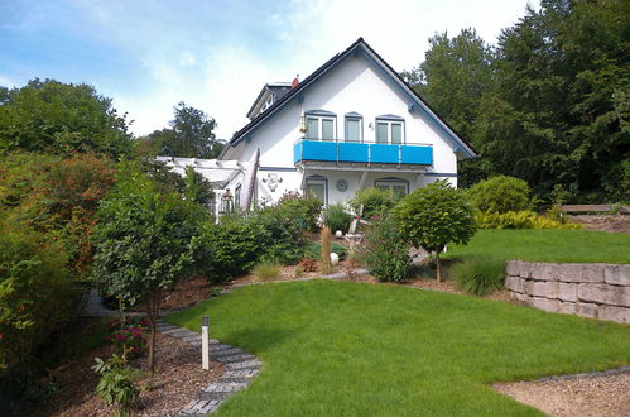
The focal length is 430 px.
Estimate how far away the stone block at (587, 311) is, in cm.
716.8
